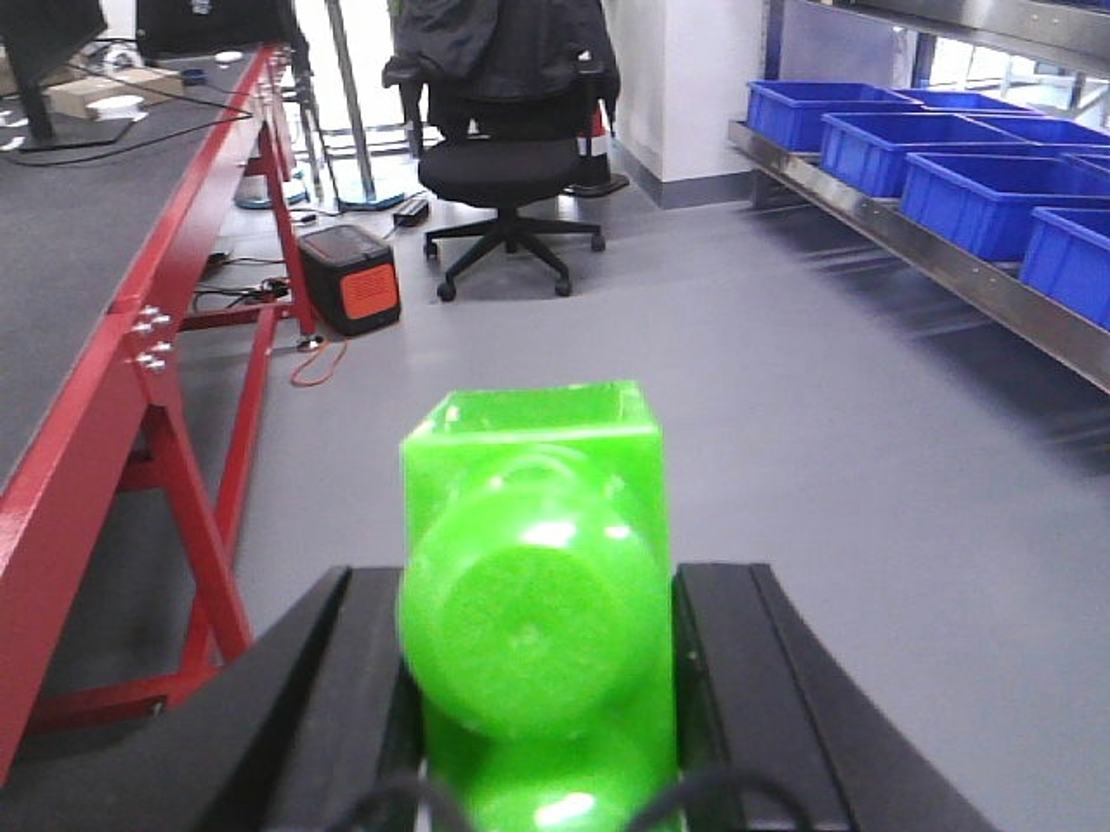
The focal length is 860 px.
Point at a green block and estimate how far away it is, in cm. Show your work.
Position in the image: (529, 522)
Endpoints: (397, 615), (672, 604)
Size in the image = √((672 − 397)² + (615 − 604)²) = 275 px
Physical size ≈ 3.0 cm
Distance from the camera = focal length × physical size / size in the image = 860 × 3.0 / 275 = 9.4 cm
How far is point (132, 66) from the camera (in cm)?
211.8
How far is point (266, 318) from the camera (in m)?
2.446
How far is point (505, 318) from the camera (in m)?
2.667
